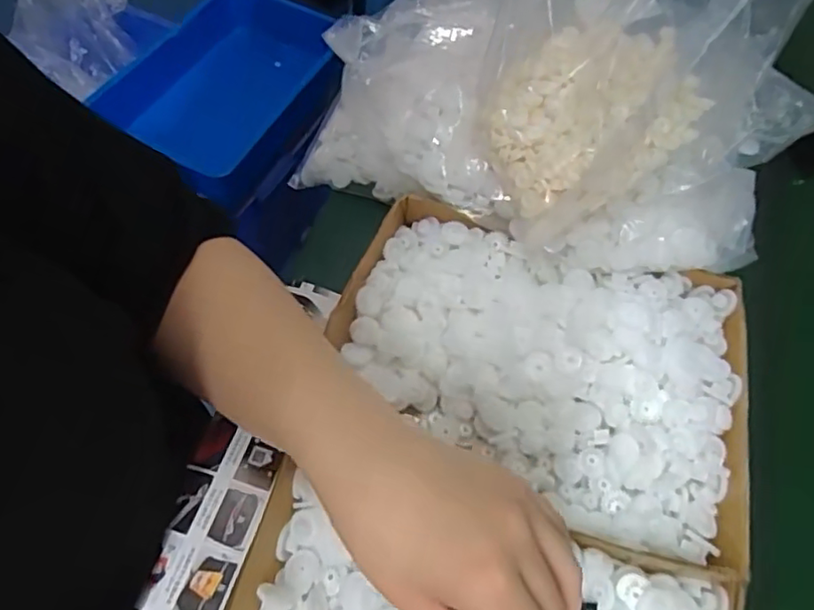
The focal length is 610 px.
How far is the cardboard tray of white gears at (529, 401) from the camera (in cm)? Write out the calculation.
Edges: (328, 318), (747, 467)
Physical size ≈ 30.8 cm
Size in pixels = √((747 − 328)² + (467 − 318)²) = 445 px
Distance = focal length × physical size ÷ size in pixels = 610 × 30.8 ÷ 445 = 42.2 cm
